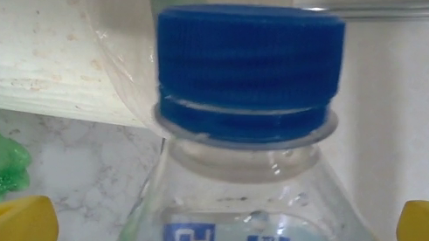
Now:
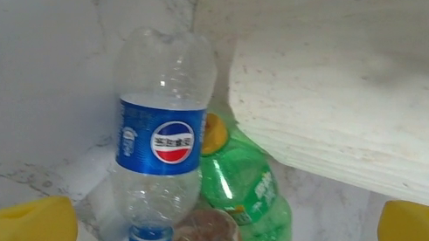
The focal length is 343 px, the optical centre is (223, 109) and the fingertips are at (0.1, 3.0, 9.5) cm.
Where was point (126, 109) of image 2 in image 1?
out of view
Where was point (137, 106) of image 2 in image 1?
out of view
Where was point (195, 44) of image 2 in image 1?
out of view
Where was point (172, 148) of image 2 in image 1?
out of view
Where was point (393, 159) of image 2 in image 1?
[50, 84]
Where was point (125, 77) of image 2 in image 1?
out of view
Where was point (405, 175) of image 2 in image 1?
[70, 99]
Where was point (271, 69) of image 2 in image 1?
out of view
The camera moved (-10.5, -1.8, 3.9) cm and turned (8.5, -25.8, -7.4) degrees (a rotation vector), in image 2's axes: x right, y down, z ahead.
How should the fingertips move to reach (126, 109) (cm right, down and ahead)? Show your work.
Match in image 1: out of view, so can't triangulate
Depth ~ 20.8 cm
Right of the camera = (x - centre x) * depth / focal length = (126 - 223) * 20.8 / 343 = -5.9 cm
Down from the camera = (y - centre y) * depth / focal length = (109 - 109) * 20.8 / 343 = 0.0 cm
From the fingertips = (right, down, depth) - fingertips = (-5.9, 0.0, 20.8) - (0.1, 3.0, 9.5) = (-6.0, -3.0, 11.3) cm
Would closing now pinch that exact spot? no
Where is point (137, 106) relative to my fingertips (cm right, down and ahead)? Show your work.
Match in image 1: out of view, so can't triangulate
Depth ~ 20.3 cm
Right of the camera = (x - centre x) * depth / focal length = (137 - 223) * 20.3 / 343 = -5.1 cm
Down from the camera = (y - centre y) * depth / focal length = (106 - 109) * 20.3 / 343 = -0.2 cm
From the fingertips = (right, down, depth) - fingertips = (-5.1, -0.2, 20.3) - (0.1, 3.0, 9.5) = (-5.2, -3.2, 10.8) cm
Would closing now pinch that exact spot? no
